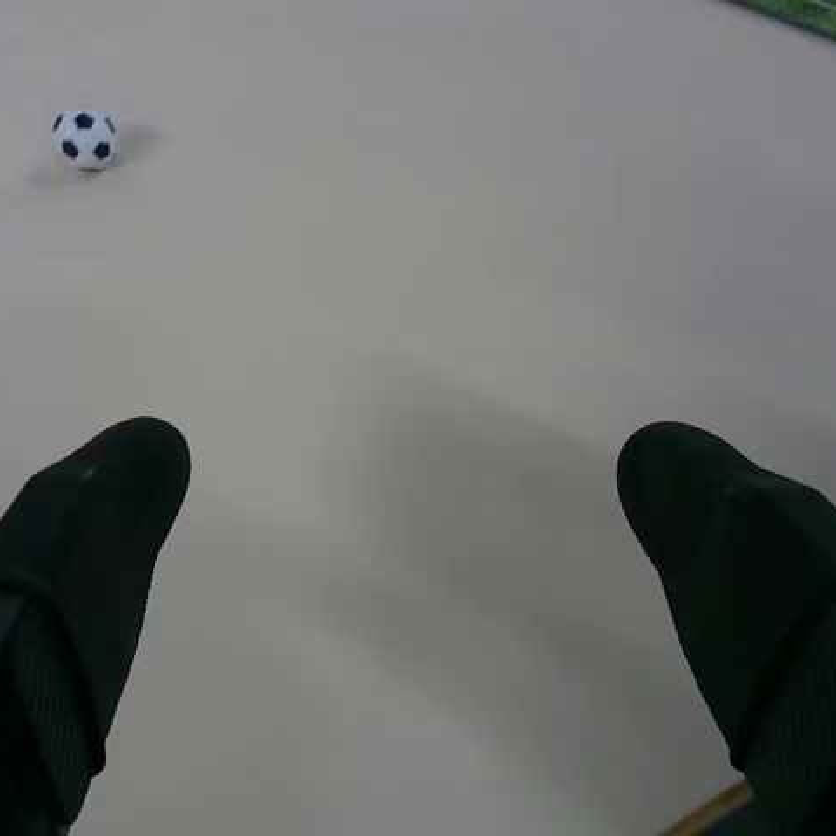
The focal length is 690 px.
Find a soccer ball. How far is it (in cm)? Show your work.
Position in the image: (84, 140)
Opposite edges: (54, 141), (121, 141)
Span in the image = 121 - 54 = 67 px
True span ≈ 2.6 cm
Depth = focal length · true span / span in the image = 690 · 2.6 / 67 = 26.8 cm
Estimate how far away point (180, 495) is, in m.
0.105
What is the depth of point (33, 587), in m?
0.062
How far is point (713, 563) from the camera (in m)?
0.080
